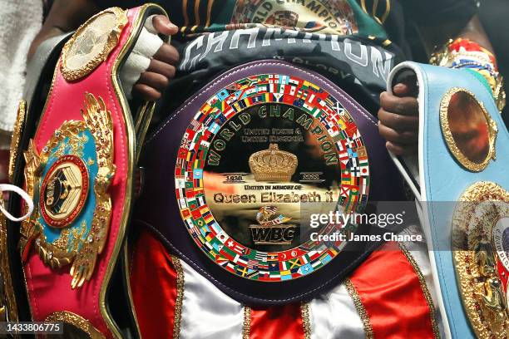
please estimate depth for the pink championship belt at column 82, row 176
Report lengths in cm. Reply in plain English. The camera sees the pink championship belt at column 82, row 176 at a depth of 93.1 cm.
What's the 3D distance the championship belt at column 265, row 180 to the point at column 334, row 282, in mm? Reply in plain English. Measured in 3D, the distance from the championship belt at column 265, row 180 to the point at column 334, row 282 is 145 mm.
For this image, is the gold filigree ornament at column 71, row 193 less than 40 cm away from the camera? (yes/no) No.
